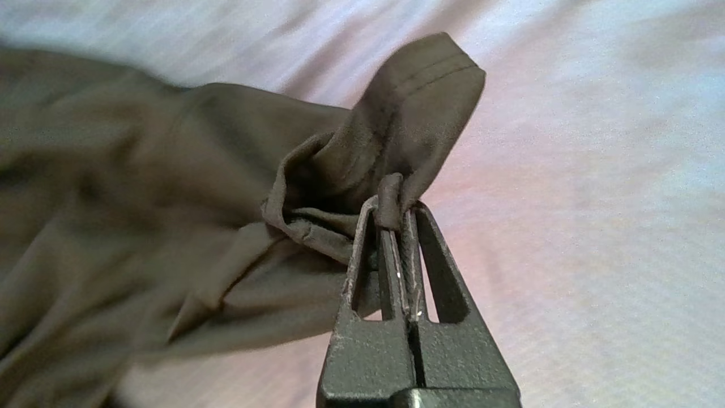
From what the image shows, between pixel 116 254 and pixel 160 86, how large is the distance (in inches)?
4.09

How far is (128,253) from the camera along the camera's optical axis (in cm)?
21.8

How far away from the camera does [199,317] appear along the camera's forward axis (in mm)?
213

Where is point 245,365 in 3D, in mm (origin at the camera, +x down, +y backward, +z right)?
(103, -234, -76)

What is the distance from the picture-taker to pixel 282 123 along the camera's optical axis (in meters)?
0.21

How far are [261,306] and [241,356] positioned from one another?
0.169ft

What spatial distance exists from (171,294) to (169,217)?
46 millimetres

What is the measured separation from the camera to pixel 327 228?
0.617ft

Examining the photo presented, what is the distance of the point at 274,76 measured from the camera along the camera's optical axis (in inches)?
8.62

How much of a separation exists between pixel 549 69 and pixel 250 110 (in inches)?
7.49

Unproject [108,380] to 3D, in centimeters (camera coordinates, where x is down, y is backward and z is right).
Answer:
(10.7, -22.2, -15.7)

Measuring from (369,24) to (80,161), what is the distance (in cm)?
18.6

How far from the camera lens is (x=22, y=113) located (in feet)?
0.70

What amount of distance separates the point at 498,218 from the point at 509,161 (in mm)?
38

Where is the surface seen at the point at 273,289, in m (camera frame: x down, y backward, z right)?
(0.047, -0.205, -0.051)

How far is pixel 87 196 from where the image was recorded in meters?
0.21

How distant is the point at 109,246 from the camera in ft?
0.71

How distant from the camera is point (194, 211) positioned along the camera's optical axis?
0.710 feet
